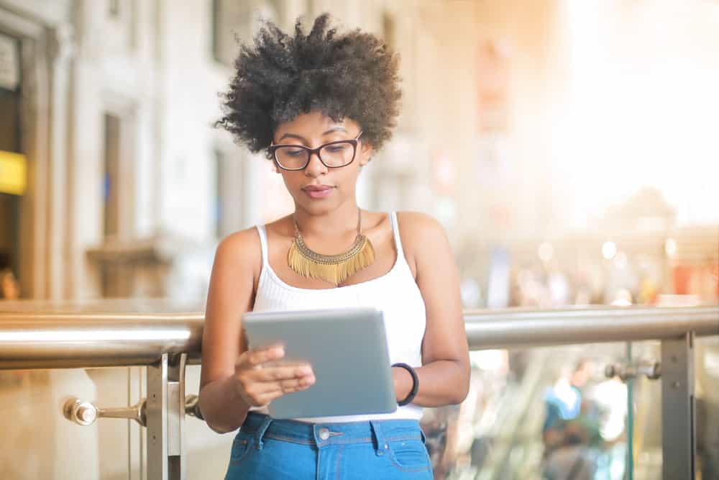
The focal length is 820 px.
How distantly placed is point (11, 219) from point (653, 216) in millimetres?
13400

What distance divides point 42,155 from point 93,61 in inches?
43.8

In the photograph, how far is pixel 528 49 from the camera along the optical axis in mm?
18875

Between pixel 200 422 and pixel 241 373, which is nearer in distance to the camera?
pixel 241 373

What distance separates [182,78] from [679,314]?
8008mm

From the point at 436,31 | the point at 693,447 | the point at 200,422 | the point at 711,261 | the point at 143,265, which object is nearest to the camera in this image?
the point at 200,422

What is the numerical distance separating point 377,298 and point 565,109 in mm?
18162

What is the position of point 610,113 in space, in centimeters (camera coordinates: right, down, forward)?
(576, -291, 1877)

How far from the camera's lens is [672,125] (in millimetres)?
18156

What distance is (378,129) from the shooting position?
1719 millimetres

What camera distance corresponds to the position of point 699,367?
2303 millimetres

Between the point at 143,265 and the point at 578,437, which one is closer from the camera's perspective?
the point at 578,437

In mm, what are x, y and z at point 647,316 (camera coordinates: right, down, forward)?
(721, 191, 2045)

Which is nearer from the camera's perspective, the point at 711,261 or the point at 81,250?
the point at 81,250

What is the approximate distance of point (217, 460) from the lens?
5.35 feet

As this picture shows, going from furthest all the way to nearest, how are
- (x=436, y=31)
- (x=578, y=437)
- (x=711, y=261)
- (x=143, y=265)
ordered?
1. (x=436, y=31)
2. (x=711, y=261)
3. (x=143, y=265)
4. (x=578, y=437)

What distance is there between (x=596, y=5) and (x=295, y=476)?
20.1 meters

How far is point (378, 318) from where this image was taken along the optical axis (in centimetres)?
120

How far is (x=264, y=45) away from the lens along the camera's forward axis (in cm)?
170

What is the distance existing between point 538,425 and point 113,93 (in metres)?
6.82

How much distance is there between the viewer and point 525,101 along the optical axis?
744 inches

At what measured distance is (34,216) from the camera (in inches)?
303

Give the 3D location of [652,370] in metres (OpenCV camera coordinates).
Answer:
(0.76, 0.34, 2.13)
